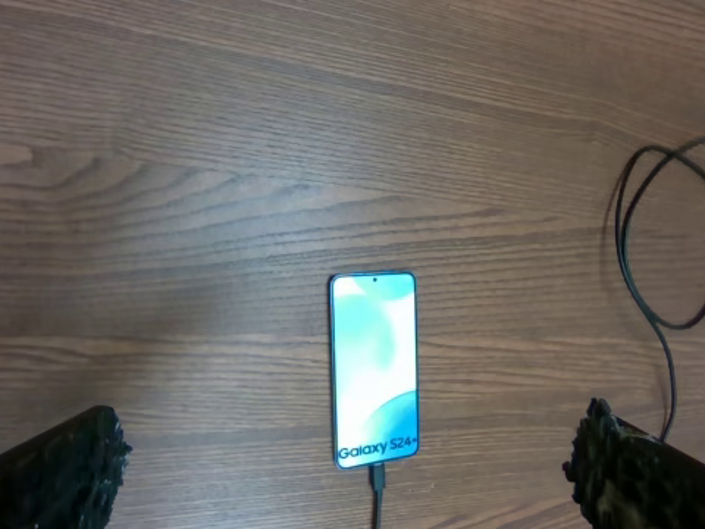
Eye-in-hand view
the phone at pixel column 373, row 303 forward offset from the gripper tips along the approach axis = 26.7 centimeters
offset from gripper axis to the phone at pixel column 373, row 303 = 1.5 centimeters to the right, 12.8 centimeters down
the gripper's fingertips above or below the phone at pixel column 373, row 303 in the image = below
